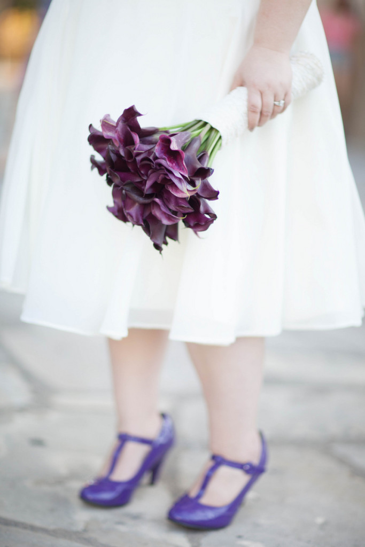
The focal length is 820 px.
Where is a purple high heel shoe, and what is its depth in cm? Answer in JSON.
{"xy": [210, 513], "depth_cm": 148.8}
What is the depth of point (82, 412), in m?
1.97
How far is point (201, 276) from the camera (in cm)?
137.7
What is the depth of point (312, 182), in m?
1.46
